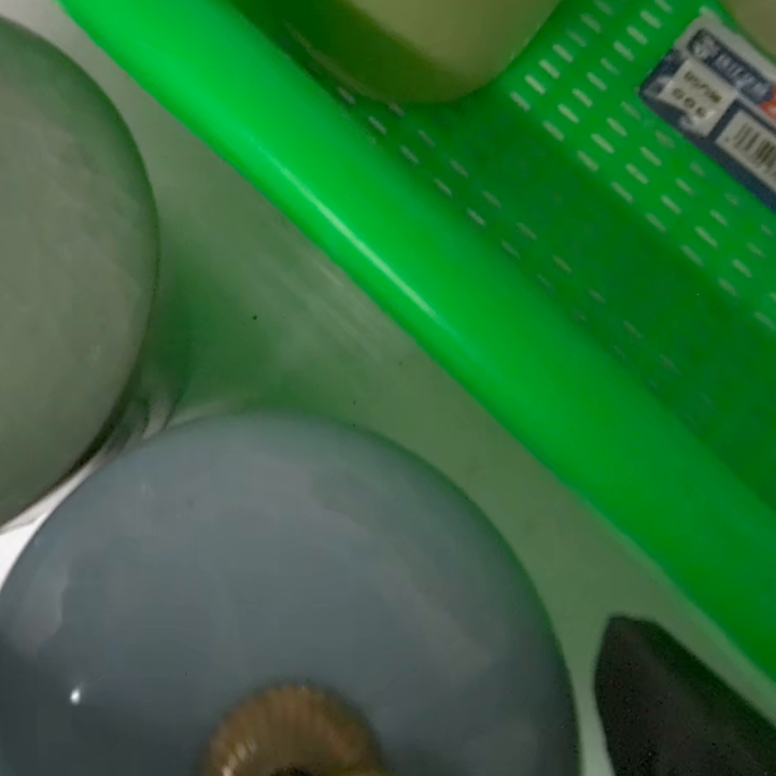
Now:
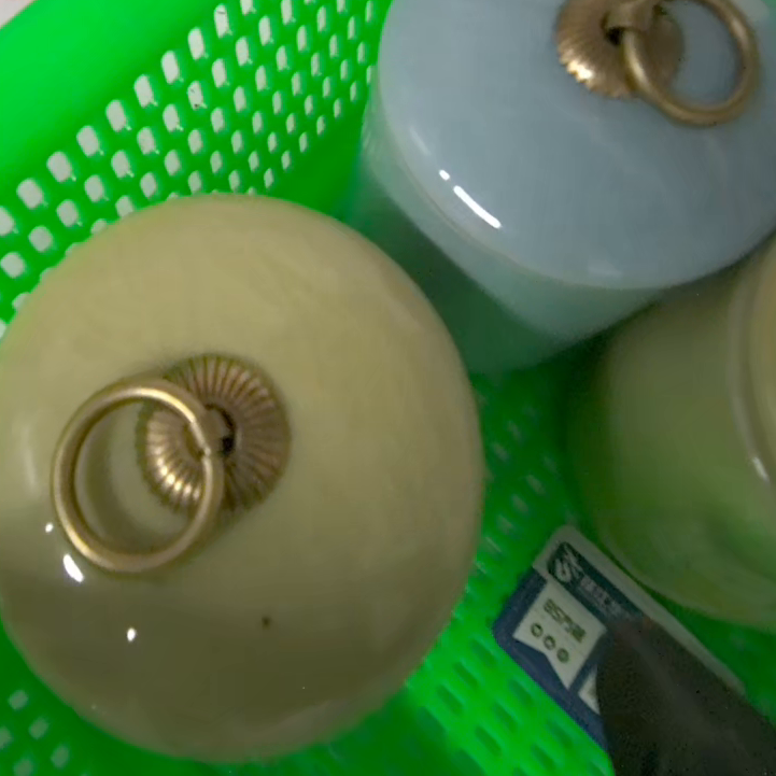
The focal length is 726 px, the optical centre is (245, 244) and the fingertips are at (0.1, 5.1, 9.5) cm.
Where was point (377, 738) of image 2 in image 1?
[534, 171]
